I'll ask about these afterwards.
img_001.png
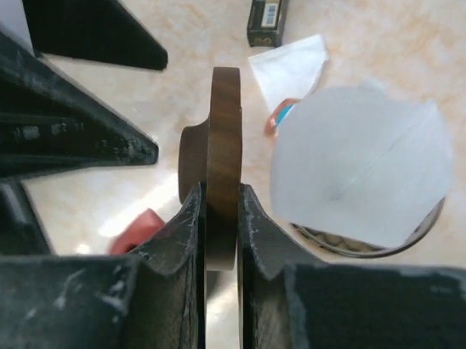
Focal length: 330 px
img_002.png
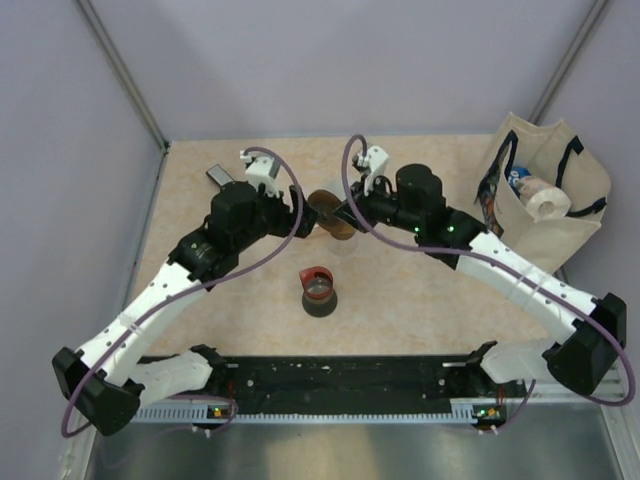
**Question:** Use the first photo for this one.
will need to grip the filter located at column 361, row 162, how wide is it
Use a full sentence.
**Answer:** For the filter located at column 361, row 162, the width is 3.9 inches.

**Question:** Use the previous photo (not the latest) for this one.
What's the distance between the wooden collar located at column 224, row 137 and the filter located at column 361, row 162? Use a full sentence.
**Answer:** The Euclidean distance from the wooden collar located at column 224, row 137 to the filter located at column 361, row 162 measures 4.2 inches.

